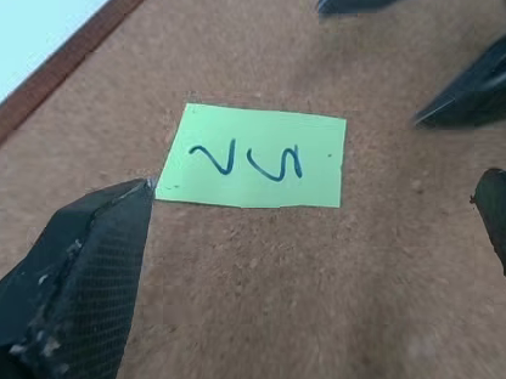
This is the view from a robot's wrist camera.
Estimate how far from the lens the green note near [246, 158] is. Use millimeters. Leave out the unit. 209
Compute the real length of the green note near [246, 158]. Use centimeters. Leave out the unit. 7.5
